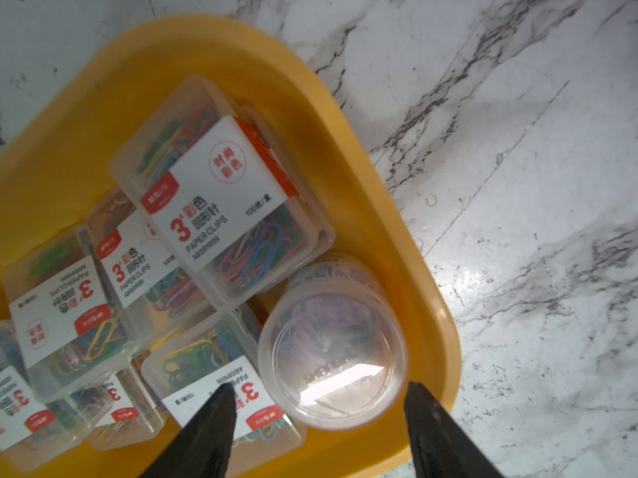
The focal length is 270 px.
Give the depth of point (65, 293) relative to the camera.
Approximately 121 mm.
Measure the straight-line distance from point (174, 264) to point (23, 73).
Approximately 126 mm.
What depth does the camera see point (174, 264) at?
Approximately 116 mm.
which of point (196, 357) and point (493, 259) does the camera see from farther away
Point (493, 259).
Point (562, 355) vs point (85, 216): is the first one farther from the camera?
Yes.
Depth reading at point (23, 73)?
Approximately 137 mm.
